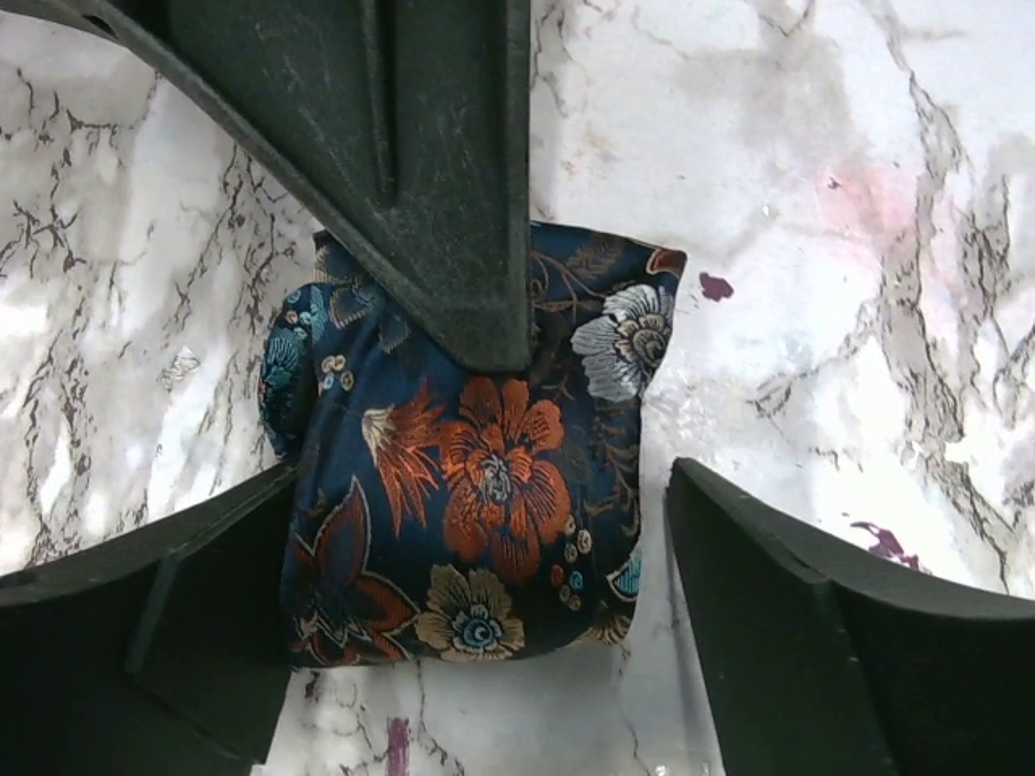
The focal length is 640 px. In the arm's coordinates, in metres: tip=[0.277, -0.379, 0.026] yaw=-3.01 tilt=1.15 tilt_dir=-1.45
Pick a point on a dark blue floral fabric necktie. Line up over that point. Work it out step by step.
Dark blue floral fabric necktie: pixel (464, 521)
Going straight down, the gripper lands at: (494, 475)
Error right in the image ≈ -0.004 m
Error up in the image ≈ -0.015 m
Image right, in the arm's axes = (cos(yaw), sin(yaw)) = (cos(-3.01), sin(-3.01)) = (-0.991, -0.131)
Image up, in the arm's axes = (-sin(yaw), cos(yaw)) = (0.131, -0.991)
Move = error right · image right + error up · image up = -0.004 · (-0.991, -0.131) + (-0.015) · (0.131, -0.991) = (0.002, 0.015) m
Target = tip + move = (0.277, -0.379) + (0.002, 0.015) = (0.279, -0.364) m
Distance to move = √(0.002² + 0.015²) = 0.015 m
Lined up before moving (within 0.02 m)? 0.015 < 0.02, so yes
